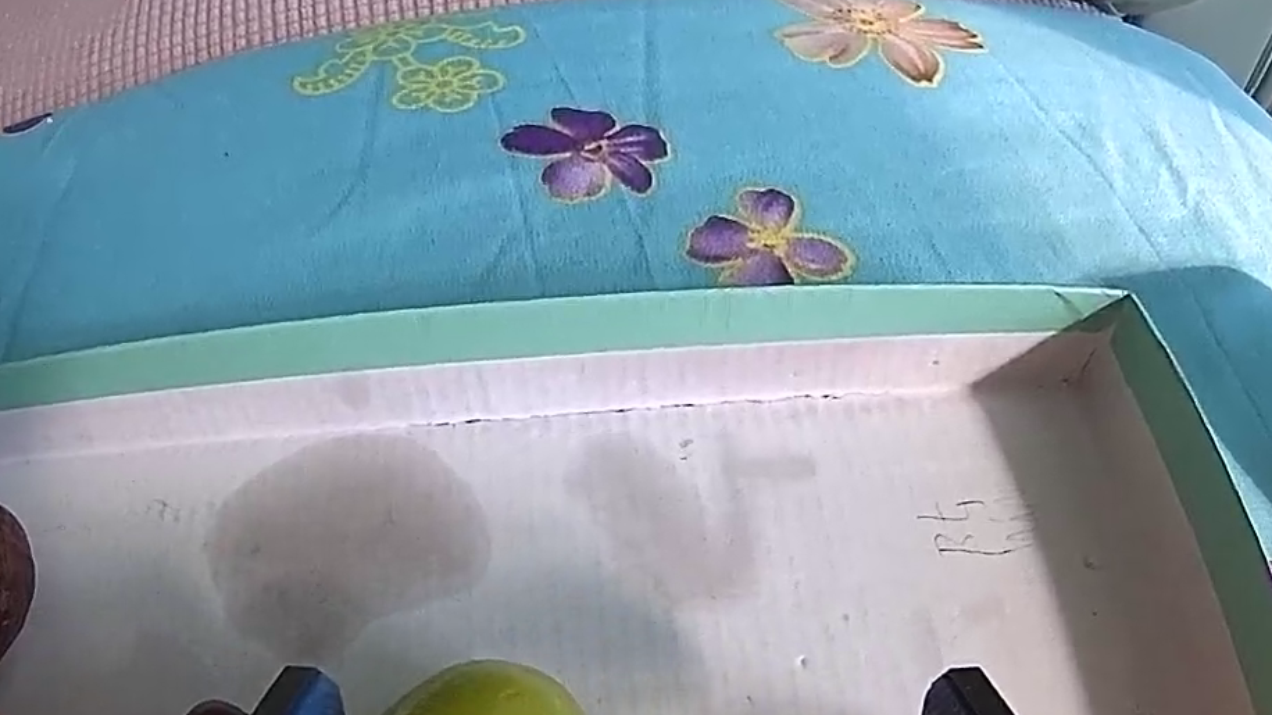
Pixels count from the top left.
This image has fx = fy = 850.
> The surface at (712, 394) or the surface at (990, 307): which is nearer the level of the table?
the surface at (712, 394)
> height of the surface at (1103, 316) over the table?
about 0.9 inches
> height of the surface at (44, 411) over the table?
about 0.6 inches
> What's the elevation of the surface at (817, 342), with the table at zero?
about 0.6 inches
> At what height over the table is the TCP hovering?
about 0.7 inches
